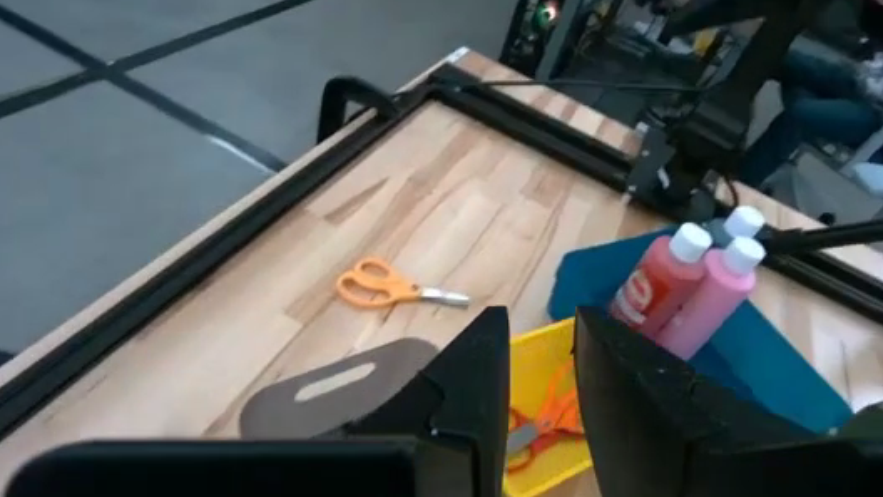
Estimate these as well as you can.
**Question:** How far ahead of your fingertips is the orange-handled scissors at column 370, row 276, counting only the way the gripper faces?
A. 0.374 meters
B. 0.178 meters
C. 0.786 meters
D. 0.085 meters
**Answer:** A

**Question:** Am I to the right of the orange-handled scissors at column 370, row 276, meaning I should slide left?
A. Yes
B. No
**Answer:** A

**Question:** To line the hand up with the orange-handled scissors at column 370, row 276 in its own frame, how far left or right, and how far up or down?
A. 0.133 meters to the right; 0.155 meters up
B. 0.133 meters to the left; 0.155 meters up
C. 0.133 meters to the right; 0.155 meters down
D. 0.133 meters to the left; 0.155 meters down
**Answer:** D

